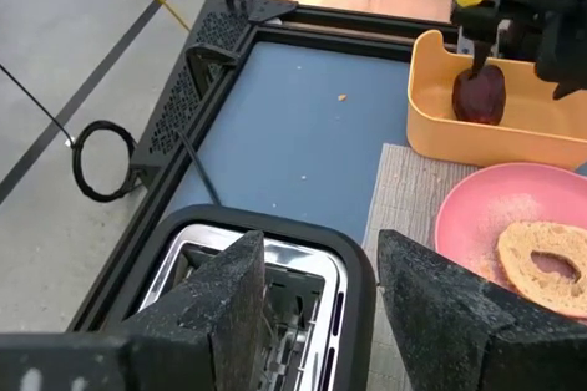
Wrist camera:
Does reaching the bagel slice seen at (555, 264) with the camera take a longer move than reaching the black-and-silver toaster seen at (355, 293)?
yes
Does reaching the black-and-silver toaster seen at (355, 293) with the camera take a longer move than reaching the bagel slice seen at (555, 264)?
no
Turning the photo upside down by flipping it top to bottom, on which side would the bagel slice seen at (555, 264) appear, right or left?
right
